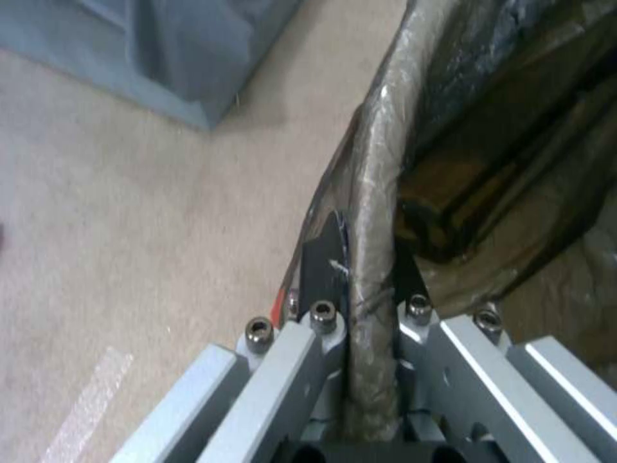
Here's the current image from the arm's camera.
- Estimate depth: the spot at (x=24, y=176). (Unit: cm) Number only.
= 62.2
- What's the as-the-crow-flies distance from the spot at (x=35, y=379) to the spot at (x=330, y=145)? (Unit: cm) Number only.
= 54.1
- Need depth of the spot at (x=121, y=393) from the camera. (Unit: cm) Number only.
= 42.7
- Estimate depth: the spot at (x=35, y=379). (Unit: cm) Number only.
= 44.4
- Please identify which of the spot at (x=330, y=145) and the spot at (x=269, y=285) is nearest the camera.
= spot at (x=269, y=285)
- does the camera sit more than 62 cm from the spot at (x=69, y=422)
= No
